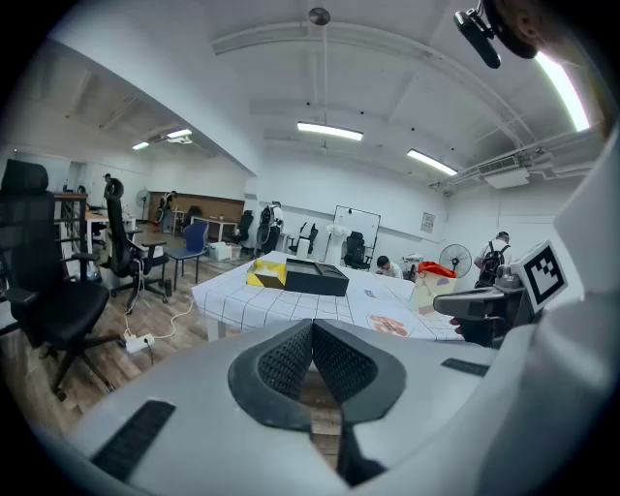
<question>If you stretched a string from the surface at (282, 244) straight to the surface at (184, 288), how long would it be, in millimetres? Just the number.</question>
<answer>2701</answer>
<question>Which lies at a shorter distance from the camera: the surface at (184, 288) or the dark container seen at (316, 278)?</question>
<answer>dark container seen at (316, 278)</answer>
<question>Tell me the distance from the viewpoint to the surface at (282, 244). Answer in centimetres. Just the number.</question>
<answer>399.0</answer>
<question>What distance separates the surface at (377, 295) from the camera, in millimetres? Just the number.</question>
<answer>669</answer>
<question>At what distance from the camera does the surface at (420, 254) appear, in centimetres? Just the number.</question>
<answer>374.4</answer>
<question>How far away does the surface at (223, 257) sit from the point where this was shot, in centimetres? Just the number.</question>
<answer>281.3</answer>
